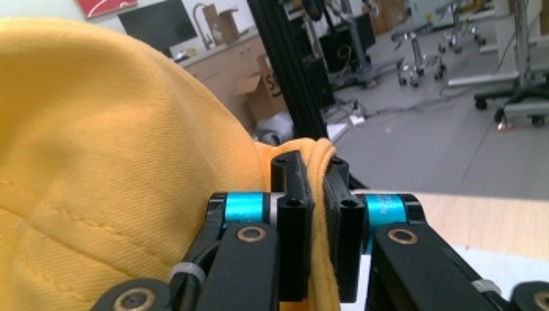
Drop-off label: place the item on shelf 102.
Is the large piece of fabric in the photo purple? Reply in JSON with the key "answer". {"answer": "no"}
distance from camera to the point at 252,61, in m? 3.15
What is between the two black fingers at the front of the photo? The edge of the yellow fabric
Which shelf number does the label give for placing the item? The label says to place it on shelf 102.
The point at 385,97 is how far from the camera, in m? 2.81
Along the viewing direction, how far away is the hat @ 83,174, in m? 0.09
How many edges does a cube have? 12 edges
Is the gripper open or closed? Closed on the fabric
